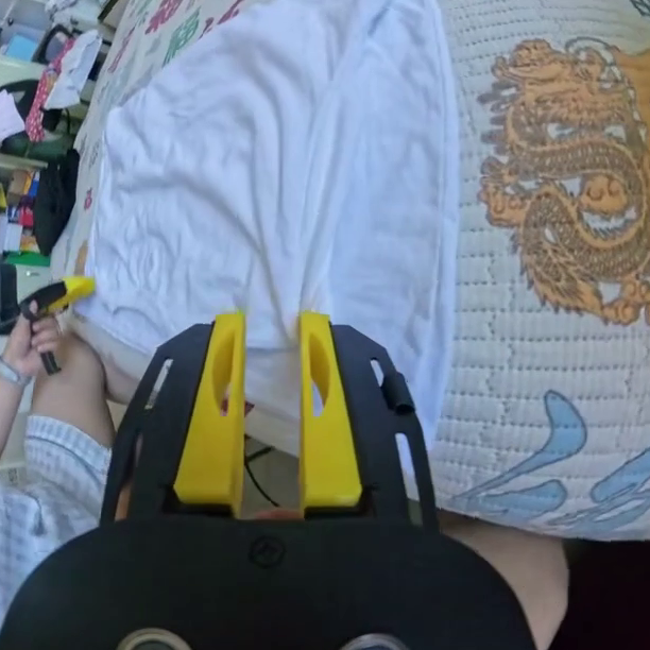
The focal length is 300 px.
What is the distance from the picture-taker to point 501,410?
11.4cm

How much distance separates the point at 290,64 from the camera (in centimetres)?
15.6

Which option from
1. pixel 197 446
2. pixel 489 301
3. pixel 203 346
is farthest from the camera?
pixel 489 301

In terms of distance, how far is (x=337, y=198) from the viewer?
0.150 m

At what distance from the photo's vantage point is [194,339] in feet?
0.311

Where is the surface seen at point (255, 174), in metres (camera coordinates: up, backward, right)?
(0.098, -0.176, -0.043)

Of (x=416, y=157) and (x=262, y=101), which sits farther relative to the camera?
(x=262, y=101)

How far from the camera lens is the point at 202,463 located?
6.1 cm

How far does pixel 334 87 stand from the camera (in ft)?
0.475

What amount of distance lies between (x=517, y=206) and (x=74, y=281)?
1.506ft

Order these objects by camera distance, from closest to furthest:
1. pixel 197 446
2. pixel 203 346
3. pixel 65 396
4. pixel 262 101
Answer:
pixel 197 446 < pixel 203 346 < pixel 262 101 < pixel 65 396

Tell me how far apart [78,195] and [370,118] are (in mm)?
626

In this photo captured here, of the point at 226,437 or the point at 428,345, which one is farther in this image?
the point at 428,345

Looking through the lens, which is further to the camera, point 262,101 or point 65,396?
point 65,396

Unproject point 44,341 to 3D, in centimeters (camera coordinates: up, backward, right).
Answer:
(-2.3, -28.0, -36.9)

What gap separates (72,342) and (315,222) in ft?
1.659

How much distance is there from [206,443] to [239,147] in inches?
7.88

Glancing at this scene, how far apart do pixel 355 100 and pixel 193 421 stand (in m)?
0.177

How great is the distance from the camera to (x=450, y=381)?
12.6cm

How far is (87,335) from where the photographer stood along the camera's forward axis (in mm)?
374

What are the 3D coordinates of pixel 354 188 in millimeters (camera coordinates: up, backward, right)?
(71, -149, 17)

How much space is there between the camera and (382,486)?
63 millimetres

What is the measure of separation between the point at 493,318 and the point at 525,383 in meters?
0.030
